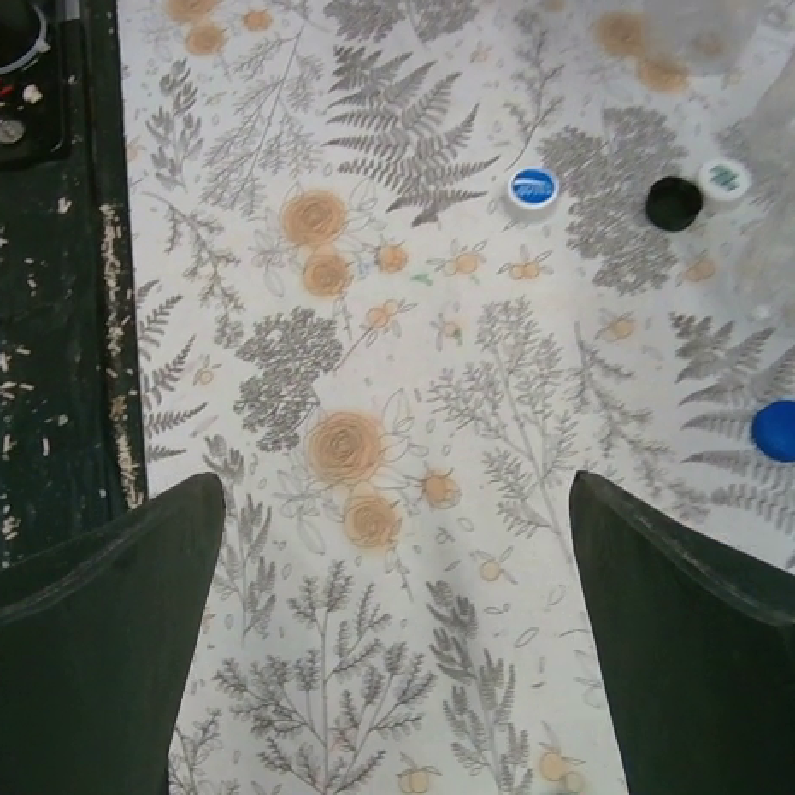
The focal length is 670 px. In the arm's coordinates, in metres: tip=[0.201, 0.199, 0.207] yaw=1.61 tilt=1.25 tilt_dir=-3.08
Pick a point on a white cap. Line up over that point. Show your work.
White cap: pixel (722, 180)
Spot straight below the gripper: (430, 587)
Gap right in the image ≈ 0.169 m
Gap up in the image ≈ 0.220 m
Image right, in the arm's axes = (cos(yaw), sin(yaw)) = (cos(1.61), sin(1.61)) = (-0.039, 0.999)
Image up, in the arm's axes = (-sin(yaw), cos(yaw)) = (-0.999, -0.039)
Move = gap right × image right + gap up × image up = 0.169 × (-0.039, 0.999) + 0.220 × (-0.999, -0.039) = (-0.226, 0.160) m
Goal = tip + move = (0.201, 0.199) + (-0.226, 0.160) = (-0.025, 0.359) m
Distance to move = √((-0.226)² + 0.160²) = 0.277 m
Already lined up (within 0.02 m)? 0.277 ≥ 0.02, so no
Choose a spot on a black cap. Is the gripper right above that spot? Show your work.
Black cap: pixel (672, 206)
Spot straight below the gripper: (430, 587)
Gap right in the image ≈ 0.141 m
Gap up in the image ≈ 0.208 m
Image right, in the arm's axes = (cos(yaw), sin(yaw)) = (cos(1.61), sin(1.61)) = (-0.039, 0.999)
Image up, in the arm's axes = (-sin(yaw), cos(yaw)) = (-0.999, -0.039)
Move = gap right × image right + gap up × image up = 0.141 × (-0.039, 0.999) + 0.208 × (-0.999, -0.039) = (-0.213, 0.133) m
Goal = tip + move = (0.201, 0.199) + (-0.213, 0.133) = (-0.012, 0.332) m
Distance to move = √((-0.213)² + 0.133²) = 0.251 m
Lined up (within 0.02 m)? 0.251 ≥ 0.02, so no
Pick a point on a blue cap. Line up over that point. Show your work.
Blue cap: pixel (787, 428)
Spot straight below the gripper: (430, 587)
Gap right in the image ≈ 0.179 m
Gap up in the image ≈ 0.074 m
Image right, in the arm's axes = (cos(yaw), sin(yaw)) = (cos(1.61), sin(1.61)) = (-0.039, 0.999)
Image up, in the arm's axes = (-sin(yaw), cos(yaw)) = (-0.999, -0.039)
Move = gap right × image right + gap up × image up = 0.179 × (-0.039, 0.999) + 0.074 × (-0.999, -0.039) = (-0.081, 0.176) m
Goal = tip + move = (0.201, 0.199) + (-0.081, 0.176) = (0.120, 0.375) m
Distance to move = √((-0.081)² + 0.176²) = 0.194 m
Already lined up (within 0.02 m)? 0.194 ≥ 0.02, so no
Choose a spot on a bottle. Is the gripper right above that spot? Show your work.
Bottle: pixel (700, 26)
Spot straight below the gripper: (430, 587)
Gap right in the image ≈ 0.181 m
Gap up in the image ≈ 0.350 m
Image right, in the arm's axes = (cos(yaw), sin(yaw)) = (cos(1.61), sin(1.61)) = (-0.039, 0.999)
Image up, in the arm's axes = (-sin(yaw), cos(yaw)) = (-0.999, -0.039)
Move = gap right × image right + gap up × image up = 0.181 × (-0.039, 0.999) + 0.350 × (-0.999, -0.039) = (-0.357, 0.167) m
Goal = tip + move = (0.201, 0.199) + (-0.357, 0.167) = (-0.156, 0.366) m
Distance to move = √((-0.357)² + 0.167²) = 0.394 m
Lined up (within 0.02 m)? 0.394 ≥ 0.02, so no
